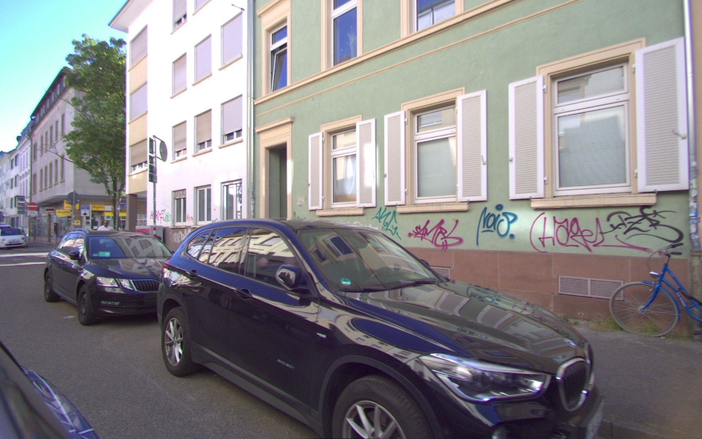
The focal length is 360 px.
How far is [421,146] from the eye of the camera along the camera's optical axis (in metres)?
7.44

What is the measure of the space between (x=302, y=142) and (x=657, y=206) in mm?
7311

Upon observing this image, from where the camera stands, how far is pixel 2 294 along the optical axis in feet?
26.2

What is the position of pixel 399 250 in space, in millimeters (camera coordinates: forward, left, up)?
(3575, -524, -307)

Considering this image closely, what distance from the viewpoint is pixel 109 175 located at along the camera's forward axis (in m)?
26.5

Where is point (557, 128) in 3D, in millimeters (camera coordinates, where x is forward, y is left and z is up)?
(5663, -3289, 1347)

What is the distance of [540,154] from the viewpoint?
565 cm

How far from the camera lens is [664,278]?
4.45 metres

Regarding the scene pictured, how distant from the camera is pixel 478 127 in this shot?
6349 millimetres

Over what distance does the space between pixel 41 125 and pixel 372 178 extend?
42686mm

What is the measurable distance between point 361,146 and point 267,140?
12.1 feet

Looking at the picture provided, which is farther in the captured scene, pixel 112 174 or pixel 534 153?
pixel 112 174

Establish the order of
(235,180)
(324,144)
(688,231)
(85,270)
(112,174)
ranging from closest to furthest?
(688,231) → (85,270) → (324,144) → (235,180) → (112,174)

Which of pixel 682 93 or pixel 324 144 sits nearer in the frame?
pixel 682 93

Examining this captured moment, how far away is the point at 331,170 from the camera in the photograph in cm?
905

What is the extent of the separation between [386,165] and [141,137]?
48.3 ft

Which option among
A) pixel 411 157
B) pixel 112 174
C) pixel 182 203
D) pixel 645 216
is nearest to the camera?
pixel 645 216

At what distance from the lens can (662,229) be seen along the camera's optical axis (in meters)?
4.72

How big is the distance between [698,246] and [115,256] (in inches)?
330

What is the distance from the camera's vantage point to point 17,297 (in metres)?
7.74

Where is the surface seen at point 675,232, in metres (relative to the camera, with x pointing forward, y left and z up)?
(4.64, -4.19, -0.18)

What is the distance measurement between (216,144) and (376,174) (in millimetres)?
7156

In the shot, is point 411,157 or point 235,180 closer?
point 411,157
